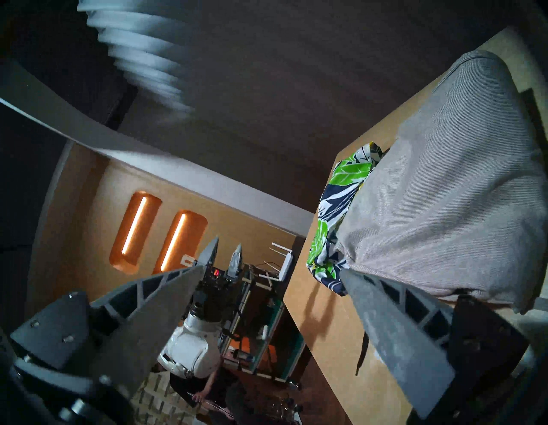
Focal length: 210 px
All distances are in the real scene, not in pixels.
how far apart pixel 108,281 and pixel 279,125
2.40 m.
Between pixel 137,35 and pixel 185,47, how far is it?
0.43 m.
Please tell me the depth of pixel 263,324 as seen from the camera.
1.74 m.
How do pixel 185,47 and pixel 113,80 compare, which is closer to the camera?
Pixel 185,47.
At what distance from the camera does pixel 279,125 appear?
1.81 m.
